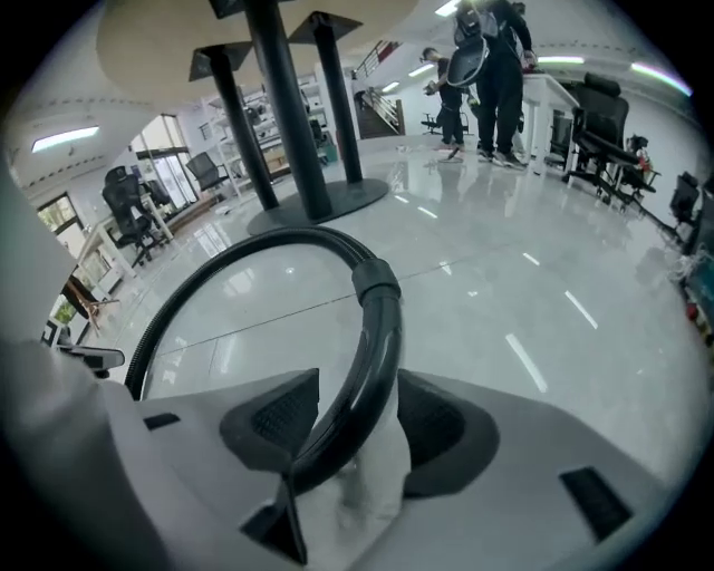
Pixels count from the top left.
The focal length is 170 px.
Tell me how far into the scene the spot at pixel (384, 141) sits, measured from the camera.

289.7cm

Report the depth value at the spot at pixel (209, 339).

20.8cm

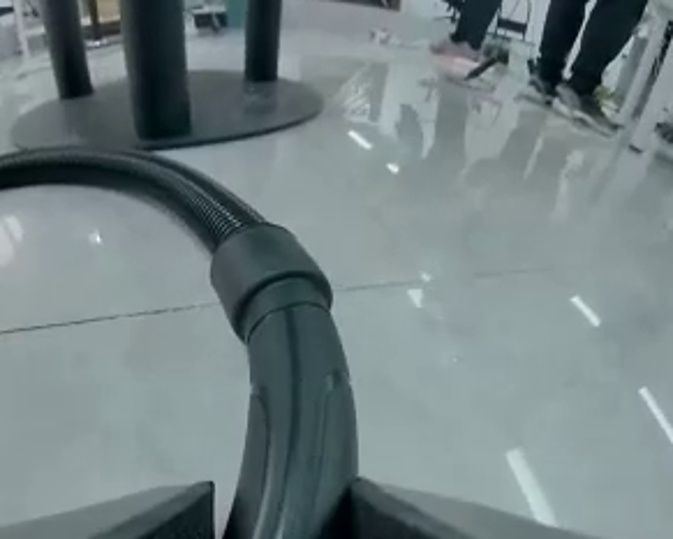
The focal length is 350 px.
Tell me how far into the scene the spot at pixel (33, 232) sits, measured from the camera.

24.1cm

Report the depth value at the spot at pixel (558, 204).

45.0cm

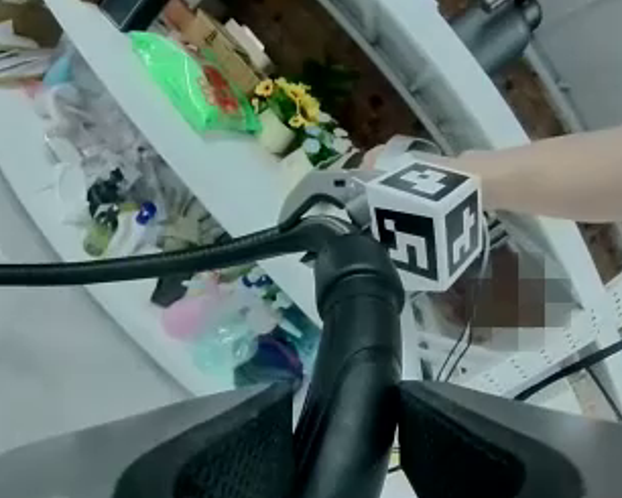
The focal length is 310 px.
Tell me how far into the scene the spot at pixel (320, 149) sits, measured from the camera.

64.4cm

Report the depth value at the spot at pixel (574, 324).

45.2cm

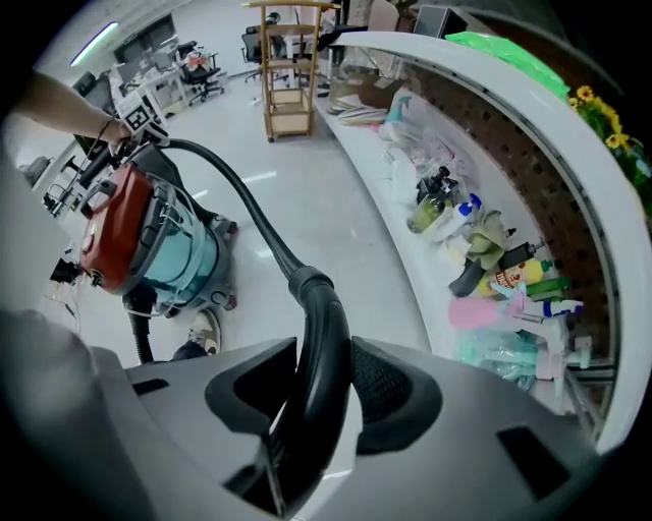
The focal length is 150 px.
Tell me how far into the scene the spot at pixel (418, 233) sits, measured from the camera.

40.0cm

Report the depth value at the spot at pixel (249, 255).

55.0cm

